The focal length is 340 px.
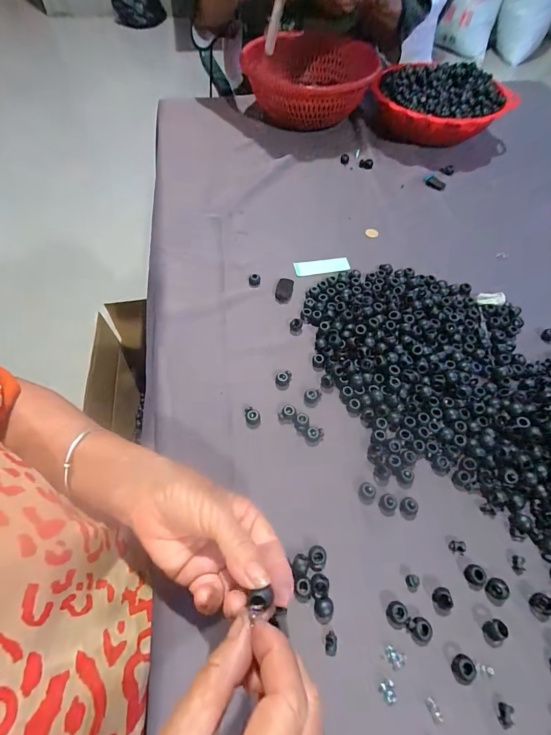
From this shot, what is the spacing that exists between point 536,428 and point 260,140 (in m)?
0.702

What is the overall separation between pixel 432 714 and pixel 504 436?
241 mm

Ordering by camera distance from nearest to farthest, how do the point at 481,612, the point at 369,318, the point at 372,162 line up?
the point at 481,612 → the point at 369,318 → the point at 372,162

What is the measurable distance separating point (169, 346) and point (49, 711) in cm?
31.0

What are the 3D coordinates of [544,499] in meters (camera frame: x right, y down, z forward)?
(0.254, 0.125, 0.320)

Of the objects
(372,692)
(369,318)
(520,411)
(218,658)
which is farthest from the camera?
(369,318)

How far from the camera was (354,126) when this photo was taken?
67.4 cm

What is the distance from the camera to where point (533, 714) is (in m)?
0.252

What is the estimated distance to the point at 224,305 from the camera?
0.453 metres

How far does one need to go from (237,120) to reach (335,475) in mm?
736

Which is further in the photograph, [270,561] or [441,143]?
[441,143]

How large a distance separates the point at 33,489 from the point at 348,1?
815mm

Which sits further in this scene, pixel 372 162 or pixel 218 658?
pixel 372 162

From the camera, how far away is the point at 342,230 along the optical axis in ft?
2.128

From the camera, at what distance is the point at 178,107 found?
2.434 ft

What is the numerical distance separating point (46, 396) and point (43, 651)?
0.638 ft

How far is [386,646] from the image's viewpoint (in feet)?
0.892

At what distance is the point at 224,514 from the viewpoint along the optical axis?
0.229 meters

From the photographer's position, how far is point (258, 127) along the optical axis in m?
0.694

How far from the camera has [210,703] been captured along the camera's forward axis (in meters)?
0.157

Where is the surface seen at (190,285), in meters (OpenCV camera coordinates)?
(-0.118, -0.114, 0.469)

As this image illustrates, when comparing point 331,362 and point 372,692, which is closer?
point 372,692

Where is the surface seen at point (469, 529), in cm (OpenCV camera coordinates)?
(18.2, 15.2, 31.8)
